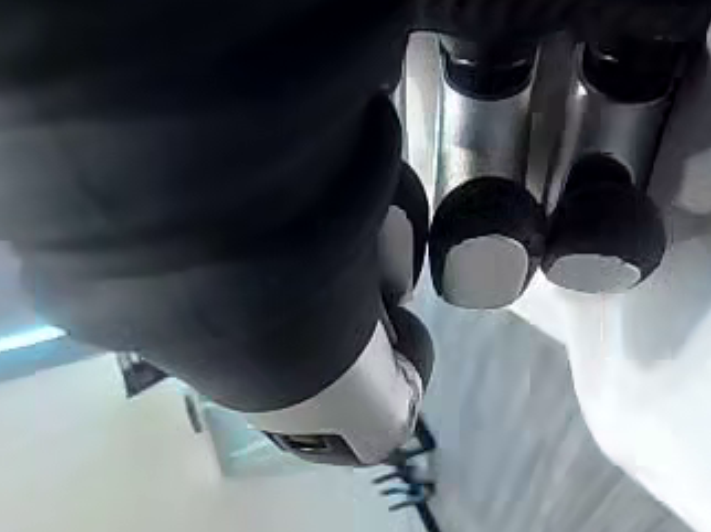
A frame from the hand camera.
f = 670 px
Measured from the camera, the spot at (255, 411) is 0.092 m away.
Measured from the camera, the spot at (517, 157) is 0.137 m away.
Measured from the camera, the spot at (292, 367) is 0.082 m away.
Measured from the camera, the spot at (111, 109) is 0.059 m away.
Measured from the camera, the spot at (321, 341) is 0.081 m away.
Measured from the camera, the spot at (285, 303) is 0.072 m away.
